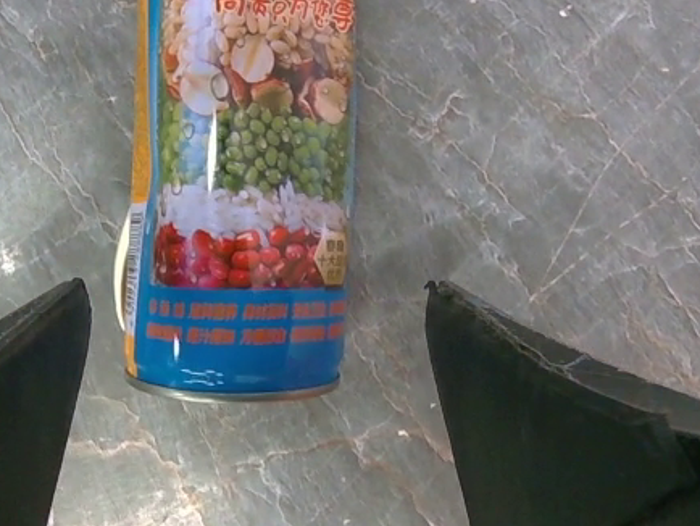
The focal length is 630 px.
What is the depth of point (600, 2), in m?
0.222
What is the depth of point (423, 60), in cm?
22.4
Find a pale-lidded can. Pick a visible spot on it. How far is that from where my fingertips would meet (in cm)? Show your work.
Where the fingertips would meet: pixel (255, 302), depth ~ 14.9 cm
Pale-lidded can: pixel (236, 246), depth ~ 15.9 cm
Forward = object depth - fingertip depth = 15.9 - 14.9 = 1.0 cm
Right of the fingertips ~ -0.5 cm
Down from the fingertips ~ -1.3 cm
Distance = sqrt(forward**2 + right**2 + down**2) = sqrt(1.0**2 + (-0.5)**2 + (-1.3)**2) = 1.7 cm
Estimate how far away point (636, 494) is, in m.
0.068
